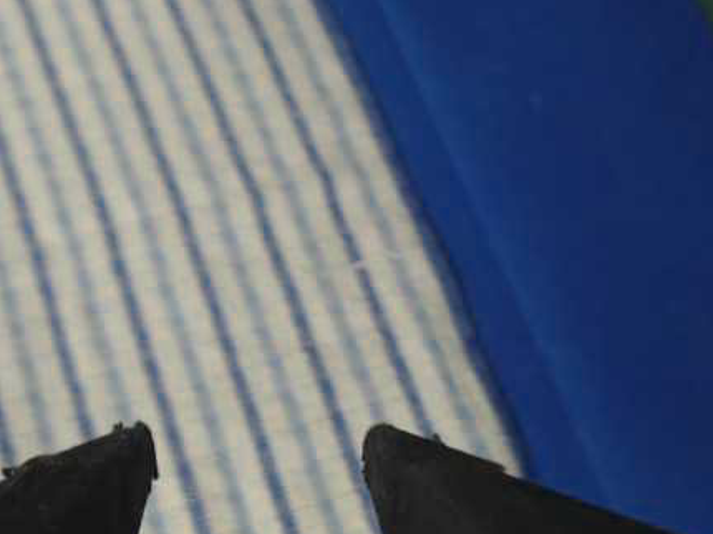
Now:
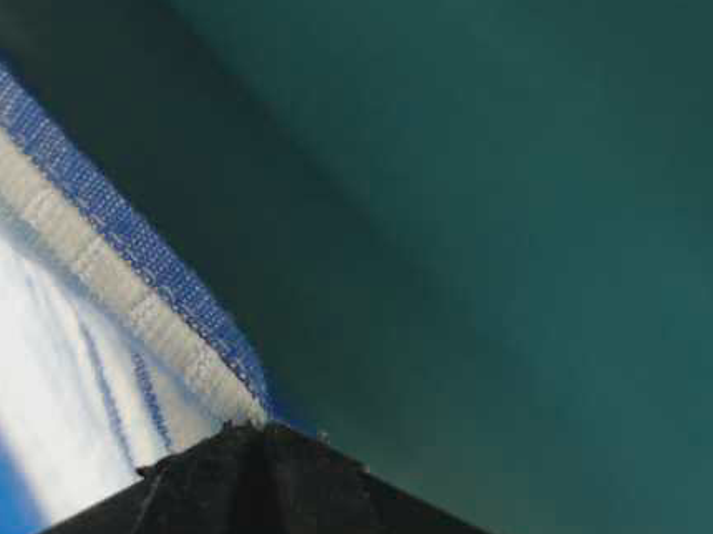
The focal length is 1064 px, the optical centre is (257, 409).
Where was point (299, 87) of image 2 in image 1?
out of view
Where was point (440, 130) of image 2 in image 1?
out of view
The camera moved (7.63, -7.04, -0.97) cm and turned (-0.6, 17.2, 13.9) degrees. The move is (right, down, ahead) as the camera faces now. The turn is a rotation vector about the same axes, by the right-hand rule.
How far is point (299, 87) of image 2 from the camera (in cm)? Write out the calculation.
Same point in image 1: out of view, so can't triangulate
Depth ≈ 26.6 cm
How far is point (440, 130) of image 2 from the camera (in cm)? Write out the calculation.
Same point in image 1: out of view, so can't triangulate
Depth ≈ 24.8 cm
